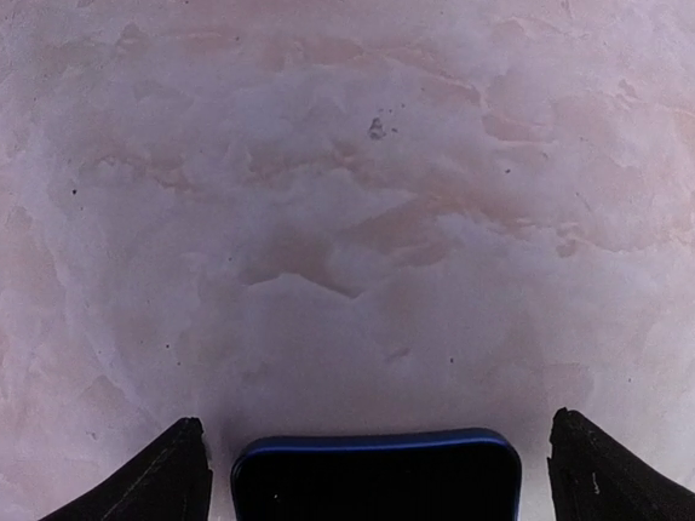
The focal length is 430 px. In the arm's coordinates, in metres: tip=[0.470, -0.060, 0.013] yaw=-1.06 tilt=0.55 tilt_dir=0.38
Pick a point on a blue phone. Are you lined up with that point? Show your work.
Blue phone: pixel (461, 473)
Spot straight below the gripper: (377, 442)
Error right in the picture ~ 0.019 m
Error up in the picture ~ -0.007 m
Picture right, in the arm's axes = (cos(yaw), sin(yaw)) = (cos(-1.06), sin(-1.06)) = (0.489, -0.872)
Picture up, in the arm's axes = (-sin(yaw), cos(yaw)) = (0.872, 0.489)
Move = error right * picture right + error up * picture up = 0.019 * (0.489, -0.872) + (-0.007) * (0.872, 0.489) = (0.003, -0.020) m
Target = tip + move = (0.470, -0.060) + (0.003, -0.020) = (0.473, -0.080) m
Length of the move = sqrt(0.003**2 + (-0.020)**2) = 0.02022 m
Lined up (within 0.02 m)? 0.02022 >= 0.02, so no
